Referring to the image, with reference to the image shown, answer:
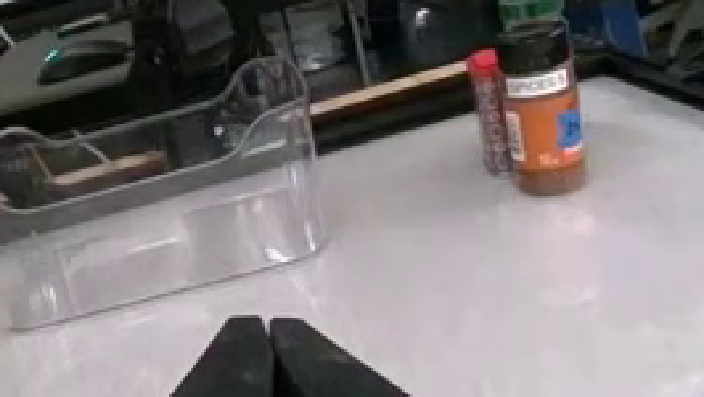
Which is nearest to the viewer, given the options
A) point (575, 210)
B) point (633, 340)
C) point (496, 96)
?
point (633, 340)

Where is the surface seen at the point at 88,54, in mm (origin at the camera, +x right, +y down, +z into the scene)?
(-371, -204, 1174)

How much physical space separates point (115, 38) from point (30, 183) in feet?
2.159

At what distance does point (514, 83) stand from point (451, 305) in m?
0.176

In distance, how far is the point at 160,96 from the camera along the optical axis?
0.701m

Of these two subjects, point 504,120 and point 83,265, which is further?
point 504,120

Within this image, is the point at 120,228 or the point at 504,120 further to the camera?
the point at 504,120

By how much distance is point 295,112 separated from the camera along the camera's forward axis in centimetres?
54.5

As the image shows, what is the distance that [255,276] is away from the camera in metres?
0.564

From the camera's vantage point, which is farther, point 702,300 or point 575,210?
point 575,210

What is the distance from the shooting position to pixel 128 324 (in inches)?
21.00

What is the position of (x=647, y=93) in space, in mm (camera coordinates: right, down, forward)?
(229, -83, 741)

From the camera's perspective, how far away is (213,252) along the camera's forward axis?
1.833 feet

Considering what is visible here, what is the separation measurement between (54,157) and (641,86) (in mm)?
478

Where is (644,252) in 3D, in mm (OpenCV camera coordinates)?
(153, 30, 499)

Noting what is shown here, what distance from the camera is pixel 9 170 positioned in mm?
593

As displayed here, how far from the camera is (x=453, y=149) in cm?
71.2

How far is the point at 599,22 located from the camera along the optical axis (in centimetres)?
278.2

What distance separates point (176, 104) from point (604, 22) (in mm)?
2297

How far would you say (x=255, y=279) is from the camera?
0.560m

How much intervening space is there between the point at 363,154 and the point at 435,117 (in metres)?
0.090

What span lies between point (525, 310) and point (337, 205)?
0.219 metres

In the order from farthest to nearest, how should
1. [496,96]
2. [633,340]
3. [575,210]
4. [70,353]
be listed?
1. [496,96]
2. [575,210]
3. [70,353]
4. [633,340]
